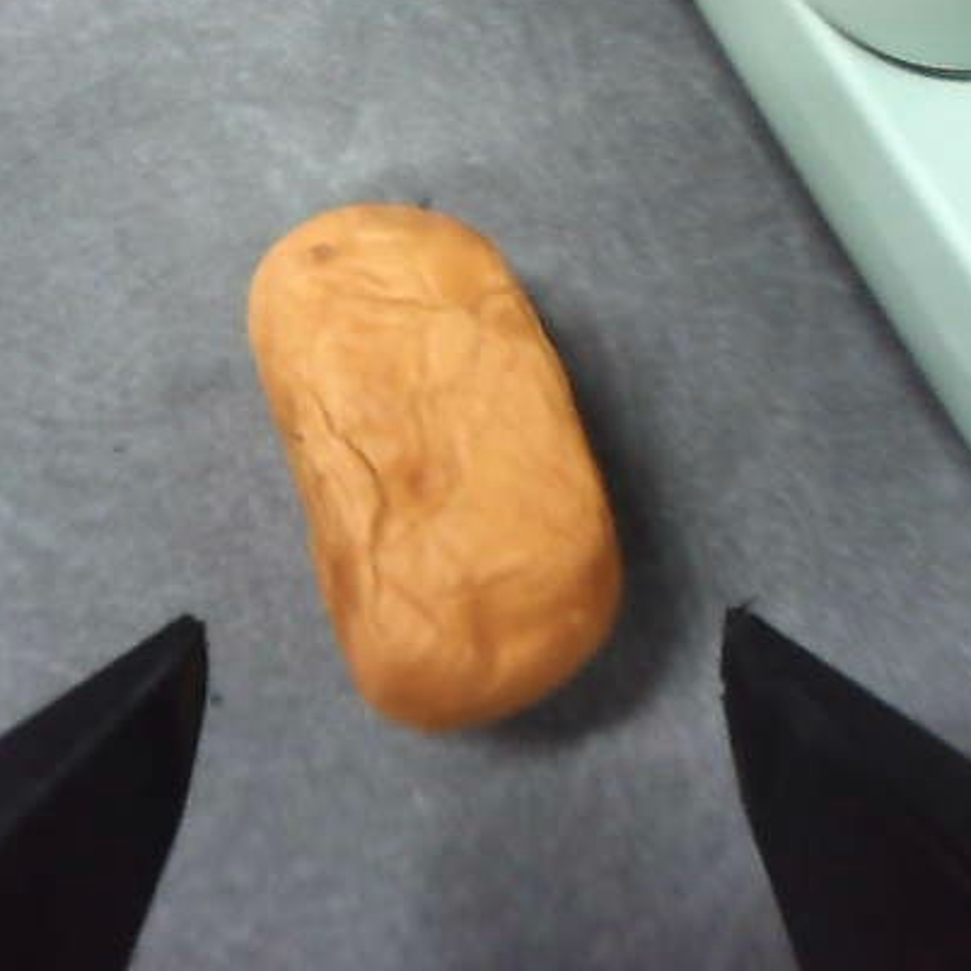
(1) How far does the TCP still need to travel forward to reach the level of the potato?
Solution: ~3.7 cm
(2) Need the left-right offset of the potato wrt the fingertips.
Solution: left: 0.1 cm
